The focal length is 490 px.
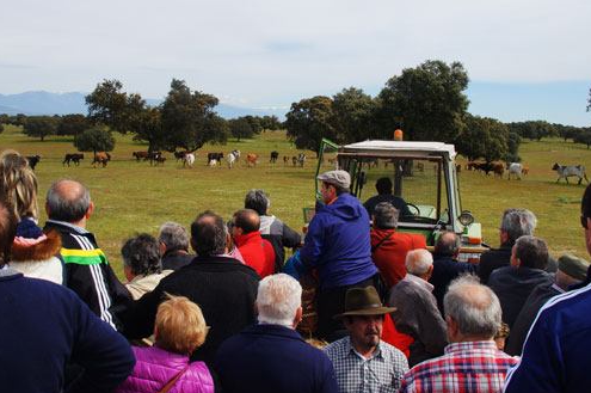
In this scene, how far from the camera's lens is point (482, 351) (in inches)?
97.5

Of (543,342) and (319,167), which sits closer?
(543,342)

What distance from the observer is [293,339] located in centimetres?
263

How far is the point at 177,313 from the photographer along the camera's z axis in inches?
105

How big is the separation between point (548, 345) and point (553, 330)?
54 mm

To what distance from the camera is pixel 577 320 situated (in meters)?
1.66

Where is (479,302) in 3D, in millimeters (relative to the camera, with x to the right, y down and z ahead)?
(883, 509, 2479)

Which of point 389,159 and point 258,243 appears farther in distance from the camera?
point 389,159

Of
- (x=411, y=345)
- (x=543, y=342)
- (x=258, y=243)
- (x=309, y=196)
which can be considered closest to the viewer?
(x=543, y=342)

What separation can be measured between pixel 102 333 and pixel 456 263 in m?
4.01

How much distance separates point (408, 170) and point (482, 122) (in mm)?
50159

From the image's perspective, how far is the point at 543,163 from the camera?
58.6m

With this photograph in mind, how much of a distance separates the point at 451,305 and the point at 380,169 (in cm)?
583

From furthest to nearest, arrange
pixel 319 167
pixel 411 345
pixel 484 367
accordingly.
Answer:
pixel 319 167, pixel 411 345, pixel 484 367

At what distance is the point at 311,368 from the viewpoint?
2547 millimetres

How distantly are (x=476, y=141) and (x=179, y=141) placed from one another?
97.6 ft

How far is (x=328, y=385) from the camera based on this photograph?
2.57 m

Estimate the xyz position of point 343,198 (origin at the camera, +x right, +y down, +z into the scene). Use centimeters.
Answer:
(45, 2, 477)

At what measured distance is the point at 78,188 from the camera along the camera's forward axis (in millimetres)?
3179

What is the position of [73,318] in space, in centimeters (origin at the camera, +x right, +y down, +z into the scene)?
(-88, 48, 193)

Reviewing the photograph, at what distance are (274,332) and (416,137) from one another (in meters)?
32.8

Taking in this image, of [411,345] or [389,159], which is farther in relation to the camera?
[389,159]

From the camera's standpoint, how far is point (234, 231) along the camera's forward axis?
16.8 ft
